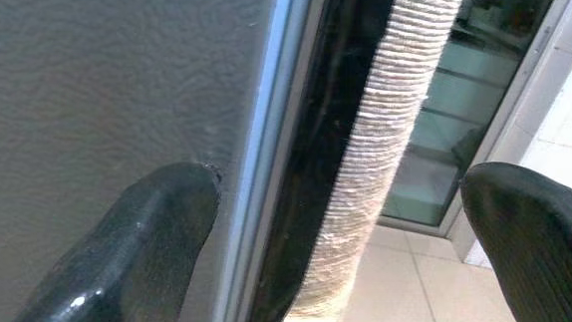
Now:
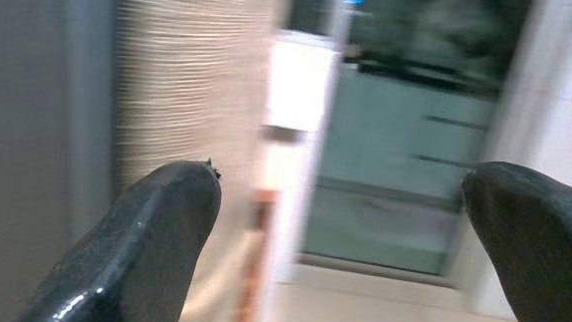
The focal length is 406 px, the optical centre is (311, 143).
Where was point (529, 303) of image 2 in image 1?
on the gripper
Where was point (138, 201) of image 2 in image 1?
on the gripper
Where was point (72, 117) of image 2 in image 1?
[219, 101]
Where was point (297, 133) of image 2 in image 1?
hidden
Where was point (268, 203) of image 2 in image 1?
hidden
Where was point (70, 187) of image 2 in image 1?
hidden
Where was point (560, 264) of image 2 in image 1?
on the gripper
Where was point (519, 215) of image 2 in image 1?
on the gripper
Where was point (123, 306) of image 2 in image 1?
on the gripper
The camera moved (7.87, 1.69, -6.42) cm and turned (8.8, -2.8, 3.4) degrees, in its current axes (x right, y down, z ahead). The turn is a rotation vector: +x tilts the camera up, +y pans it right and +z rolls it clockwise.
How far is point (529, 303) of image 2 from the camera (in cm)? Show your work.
In image 1: it moves with the camera, so can't triangulate
Depth ~ 7.6 cm
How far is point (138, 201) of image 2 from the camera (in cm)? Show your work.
In image 1: it moves with the camera, so can't triangulate
Depth ~ 7.2 cm
